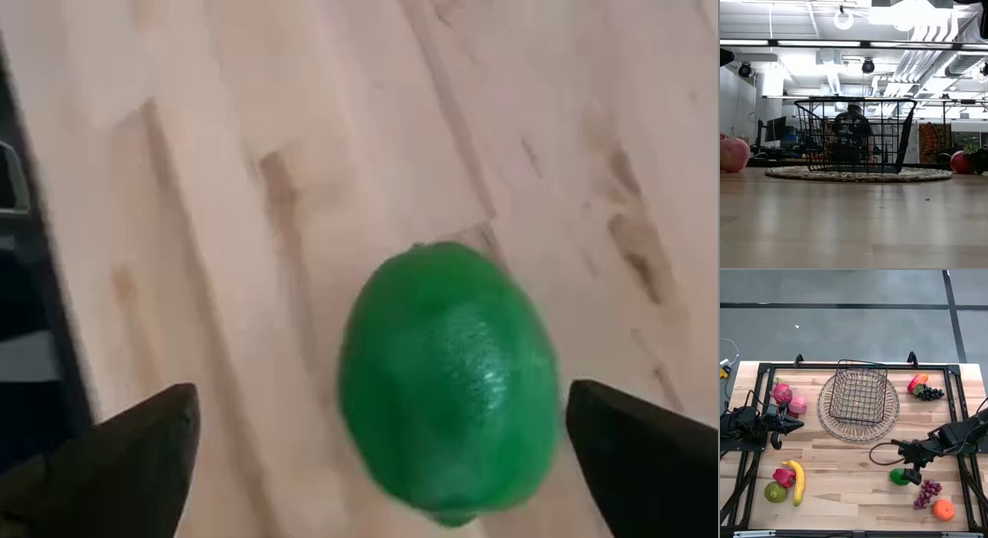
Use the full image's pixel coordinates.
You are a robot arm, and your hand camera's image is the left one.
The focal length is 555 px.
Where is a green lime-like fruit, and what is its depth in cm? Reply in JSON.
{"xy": [448, 384], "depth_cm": 14.6}
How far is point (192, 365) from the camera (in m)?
0.26
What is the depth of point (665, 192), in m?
0.17
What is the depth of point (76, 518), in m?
0.06
